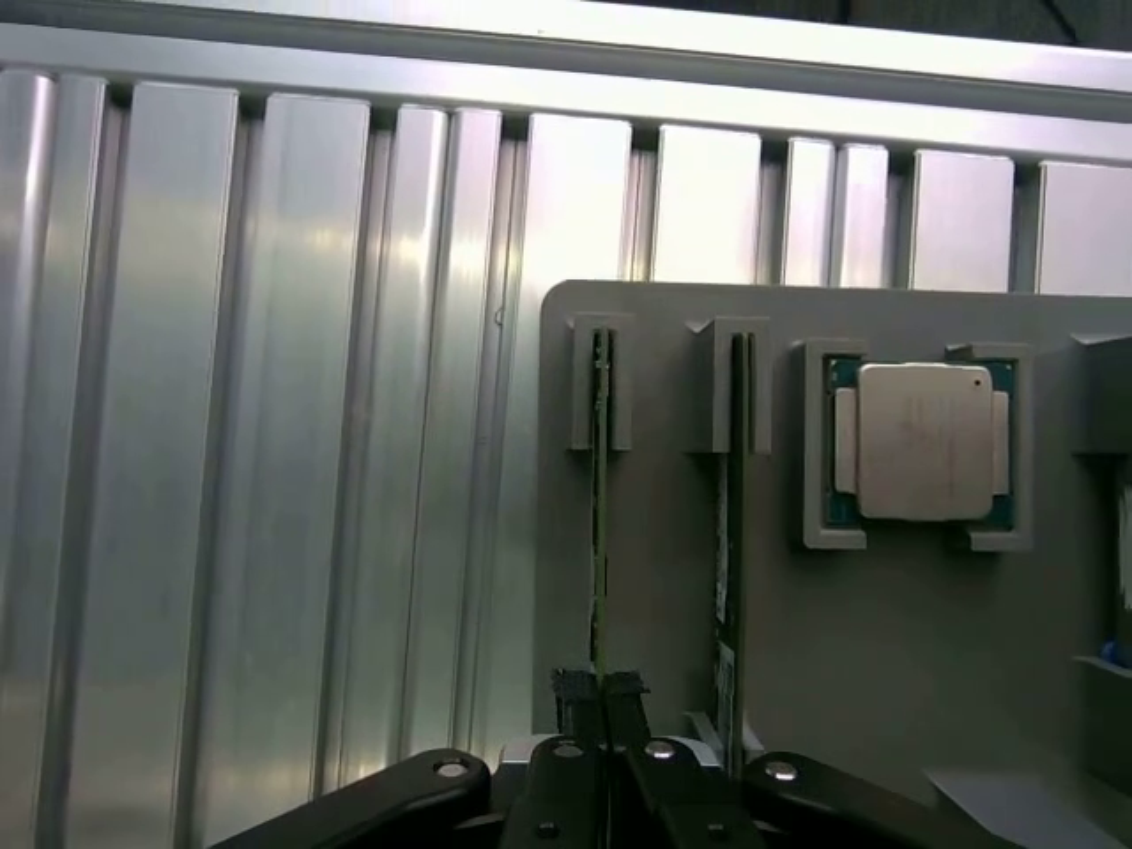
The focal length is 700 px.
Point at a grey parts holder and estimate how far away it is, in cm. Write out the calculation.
Location: (906, 653)
Edge pixels: (540, 533), (1109, 550)
Size in the image = √((1109 − 540)² + (550 − 533)²) = 569 px
Physical size ≈ 16.9 cm
Distance from the camera = focal length × physical size / size in the image = 700 × 16.9 / 569 = 20.8 cm
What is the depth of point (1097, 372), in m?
0.200
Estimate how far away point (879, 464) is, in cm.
18.9
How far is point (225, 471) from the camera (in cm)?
20.5
